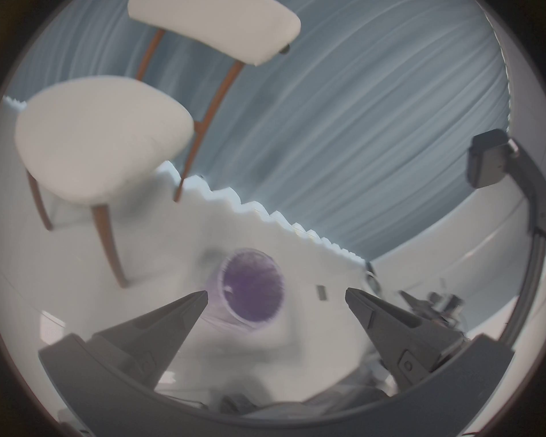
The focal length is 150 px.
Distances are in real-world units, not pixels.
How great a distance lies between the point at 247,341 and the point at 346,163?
99.9 cm

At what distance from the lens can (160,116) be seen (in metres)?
0.196

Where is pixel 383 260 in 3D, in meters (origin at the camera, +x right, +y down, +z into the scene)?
(1.555, 0.589, 1.738)

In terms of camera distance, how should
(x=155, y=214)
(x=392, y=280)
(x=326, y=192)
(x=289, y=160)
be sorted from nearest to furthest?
1. (x=155, y=214)
2. (x=289, y=160)
3. (x=326, y=192)
4. (x=392, y=280)

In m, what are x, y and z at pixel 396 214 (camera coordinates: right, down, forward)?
(1.100, -0.034, 1.078)

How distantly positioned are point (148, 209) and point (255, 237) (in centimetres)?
55.9

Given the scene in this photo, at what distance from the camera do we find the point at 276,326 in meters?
0.608

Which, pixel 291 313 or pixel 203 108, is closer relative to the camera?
pixel 203 108

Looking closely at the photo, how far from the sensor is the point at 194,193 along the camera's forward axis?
2.355ft

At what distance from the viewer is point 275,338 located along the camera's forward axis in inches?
22.18

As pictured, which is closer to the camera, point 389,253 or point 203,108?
point 203,108

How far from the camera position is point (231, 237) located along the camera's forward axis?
0.737m

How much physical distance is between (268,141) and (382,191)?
832 mm

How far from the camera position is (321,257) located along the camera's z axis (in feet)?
4.006

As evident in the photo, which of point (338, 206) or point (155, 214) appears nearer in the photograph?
point (155, 214)

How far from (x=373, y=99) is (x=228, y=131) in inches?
26.87

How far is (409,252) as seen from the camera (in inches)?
58.88

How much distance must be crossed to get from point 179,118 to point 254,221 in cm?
72.5

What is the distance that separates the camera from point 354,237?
130.9 centimetres

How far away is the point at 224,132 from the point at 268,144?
21.0cm

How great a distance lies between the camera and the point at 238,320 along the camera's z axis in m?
0.308

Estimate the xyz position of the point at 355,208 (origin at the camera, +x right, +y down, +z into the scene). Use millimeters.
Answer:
(612, -74, 1007)

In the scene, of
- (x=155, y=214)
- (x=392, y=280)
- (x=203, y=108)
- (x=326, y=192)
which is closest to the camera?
(x=203, y=108)
